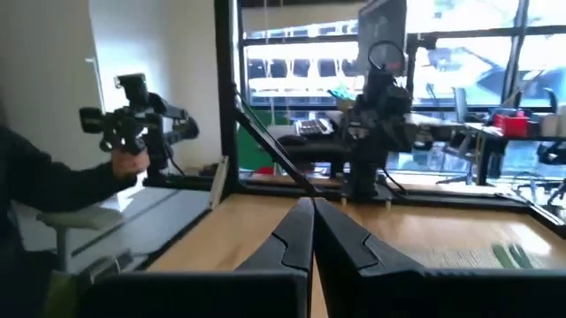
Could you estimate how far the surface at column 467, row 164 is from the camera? The depth is 9.9 ft.
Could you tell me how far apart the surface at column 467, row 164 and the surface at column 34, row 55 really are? Just about 13.9 ft.
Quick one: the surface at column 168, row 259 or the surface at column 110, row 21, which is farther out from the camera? The more distant is the surface at column 110, row 21.
